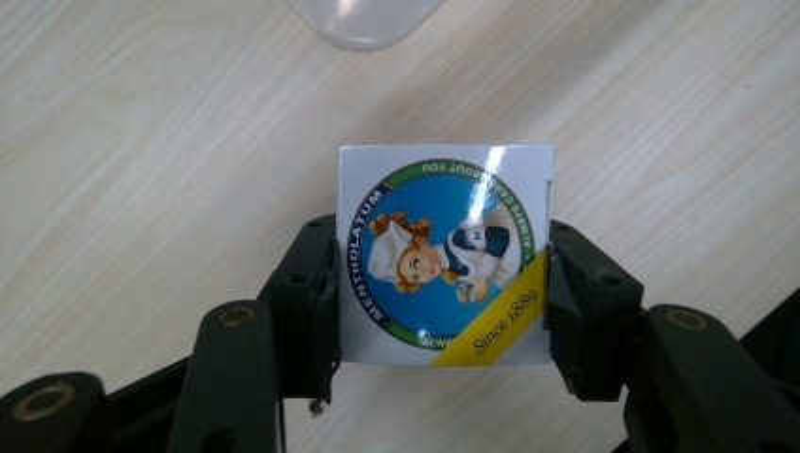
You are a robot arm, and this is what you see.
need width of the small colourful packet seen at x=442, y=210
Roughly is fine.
4 centimetres
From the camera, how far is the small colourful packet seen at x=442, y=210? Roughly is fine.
9 centimetres
